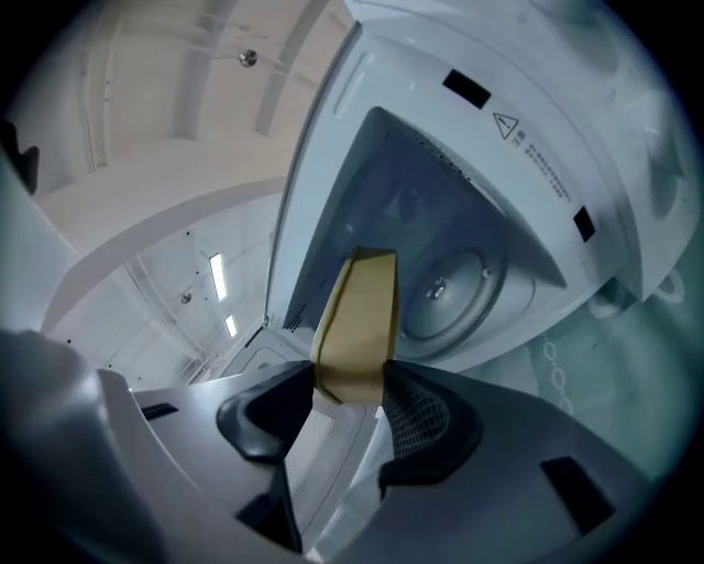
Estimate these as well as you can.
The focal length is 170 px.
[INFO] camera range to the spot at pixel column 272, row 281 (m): 0.2
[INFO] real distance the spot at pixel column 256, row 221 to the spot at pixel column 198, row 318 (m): 3.1
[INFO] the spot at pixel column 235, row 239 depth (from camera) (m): 3.6
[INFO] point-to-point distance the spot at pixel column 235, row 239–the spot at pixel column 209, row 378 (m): 4.4
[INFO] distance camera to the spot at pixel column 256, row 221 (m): 4.0
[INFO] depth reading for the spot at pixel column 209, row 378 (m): 3.8
